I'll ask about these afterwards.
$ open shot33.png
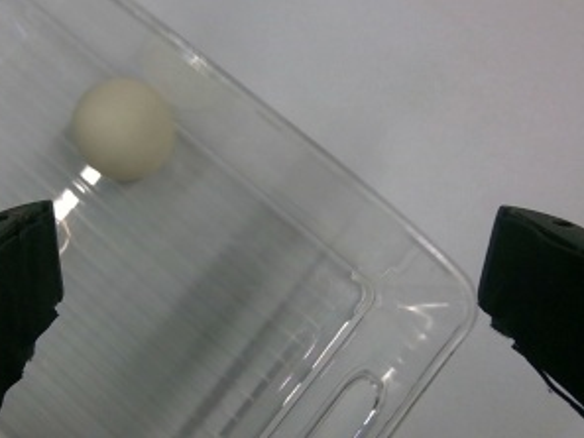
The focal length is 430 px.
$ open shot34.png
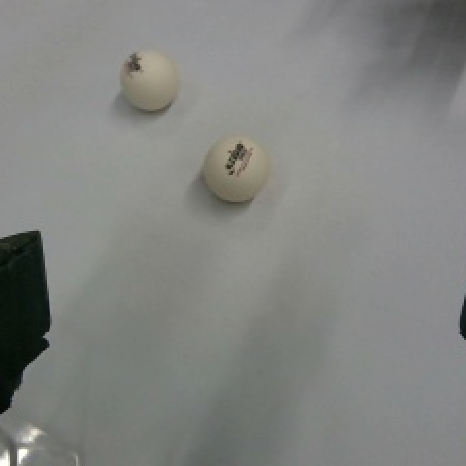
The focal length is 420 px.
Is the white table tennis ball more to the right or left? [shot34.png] left
